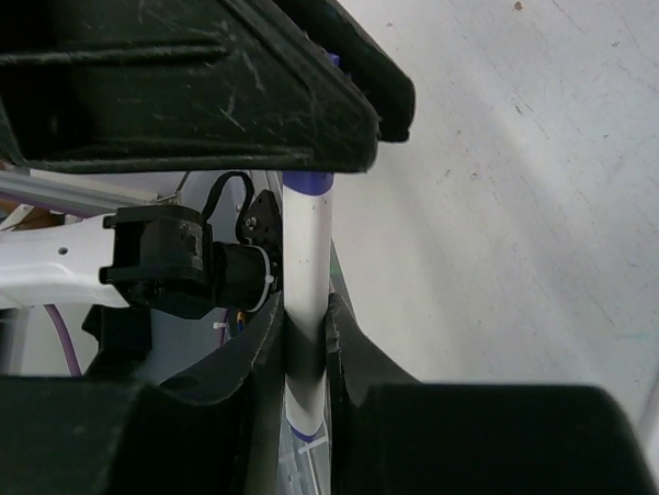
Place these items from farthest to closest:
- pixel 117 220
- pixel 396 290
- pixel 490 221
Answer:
pixel 117 220 > pixel 396 290 > pixel 490 221

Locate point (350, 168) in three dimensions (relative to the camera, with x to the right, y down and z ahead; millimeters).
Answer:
(4, -16, 89)

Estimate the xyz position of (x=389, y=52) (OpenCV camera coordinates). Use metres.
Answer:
(0.049, -0.159, 0.352)

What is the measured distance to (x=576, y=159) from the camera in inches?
8.65

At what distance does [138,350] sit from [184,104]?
68.2 centimetres

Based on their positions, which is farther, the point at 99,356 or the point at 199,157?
the point at 99,356

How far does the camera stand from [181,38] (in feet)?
0.287

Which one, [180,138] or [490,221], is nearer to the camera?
[180,138]

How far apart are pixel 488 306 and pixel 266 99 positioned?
0.199m

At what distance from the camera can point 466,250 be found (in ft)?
0.861

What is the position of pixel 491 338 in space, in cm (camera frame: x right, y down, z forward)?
(9.1, 5.1, 24.0)

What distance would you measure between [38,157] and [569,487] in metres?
0.116

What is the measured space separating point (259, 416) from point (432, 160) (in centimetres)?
25.1

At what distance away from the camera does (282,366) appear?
4.50 inches

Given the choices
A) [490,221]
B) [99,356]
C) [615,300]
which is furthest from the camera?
[99,356]

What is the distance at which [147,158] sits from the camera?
0.096m

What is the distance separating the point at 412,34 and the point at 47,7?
0.292m

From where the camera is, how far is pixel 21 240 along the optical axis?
0.323 m

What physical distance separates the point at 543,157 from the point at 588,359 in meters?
0.107

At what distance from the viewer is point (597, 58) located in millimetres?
220

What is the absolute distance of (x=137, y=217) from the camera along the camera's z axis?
34.0 cm

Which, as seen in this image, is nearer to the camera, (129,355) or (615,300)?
(615,300)

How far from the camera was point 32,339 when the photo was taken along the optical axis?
2.046 m
